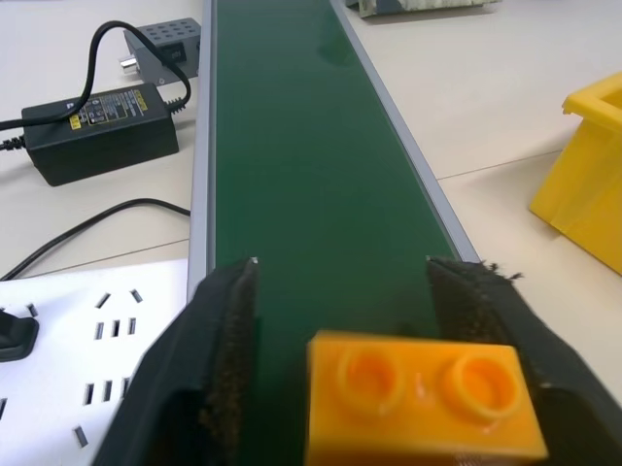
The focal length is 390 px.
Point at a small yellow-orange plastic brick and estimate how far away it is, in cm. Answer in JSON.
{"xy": [422, 395], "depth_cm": 6.3}
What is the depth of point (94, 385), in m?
0.148
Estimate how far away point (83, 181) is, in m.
0.254
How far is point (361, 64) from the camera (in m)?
0.219
